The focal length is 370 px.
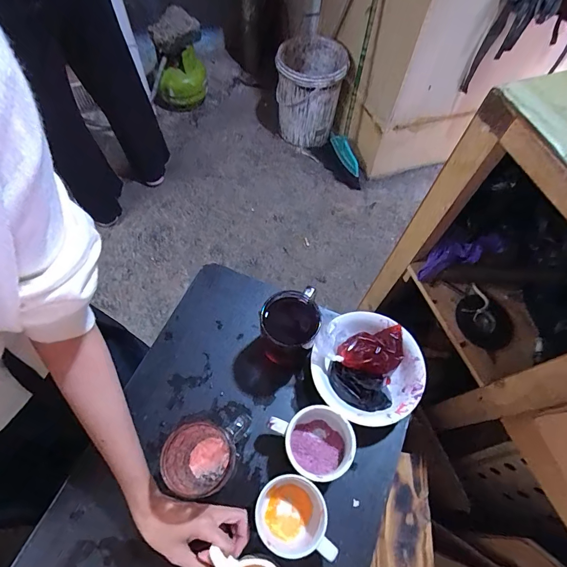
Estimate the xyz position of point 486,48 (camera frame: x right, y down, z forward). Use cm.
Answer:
(86.5, -100.1, 157.7)

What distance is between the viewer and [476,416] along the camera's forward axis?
2.079ft

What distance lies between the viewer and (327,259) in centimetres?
144.4

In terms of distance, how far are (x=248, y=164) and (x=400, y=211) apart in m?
0.671

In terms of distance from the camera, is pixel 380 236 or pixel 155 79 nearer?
pixel 380 236

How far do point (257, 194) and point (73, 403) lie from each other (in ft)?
4.173

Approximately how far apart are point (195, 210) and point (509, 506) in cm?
131.9

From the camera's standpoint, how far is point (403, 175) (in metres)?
1.705

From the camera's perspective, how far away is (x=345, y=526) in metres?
0.470

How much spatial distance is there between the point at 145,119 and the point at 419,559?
4.884ft

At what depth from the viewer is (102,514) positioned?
47.1cm

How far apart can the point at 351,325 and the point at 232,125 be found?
4.597 feet

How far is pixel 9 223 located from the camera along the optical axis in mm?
224

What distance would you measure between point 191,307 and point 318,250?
0.922 m

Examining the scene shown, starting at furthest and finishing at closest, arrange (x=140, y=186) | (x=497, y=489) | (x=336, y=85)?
(x=140, y=186) → (x=336, y=85) → (x=497, y=489)

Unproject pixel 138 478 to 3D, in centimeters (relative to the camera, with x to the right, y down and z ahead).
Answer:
(-16.1, 21.6, 41.0)

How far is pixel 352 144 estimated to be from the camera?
1563 millimetres

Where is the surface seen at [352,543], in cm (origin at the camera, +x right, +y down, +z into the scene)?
(8.7, 32.7, 46.4)

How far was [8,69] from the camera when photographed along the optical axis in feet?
0.636

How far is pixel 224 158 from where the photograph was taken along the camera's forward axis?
1.648 metres

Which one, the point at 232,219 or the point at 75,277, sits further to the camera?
the point at 232,219

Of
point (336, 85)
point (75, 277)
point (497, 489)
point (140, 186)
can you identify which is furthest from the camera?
point (140, 186)

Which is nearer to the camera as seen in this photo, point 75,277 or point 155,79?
point 75,277
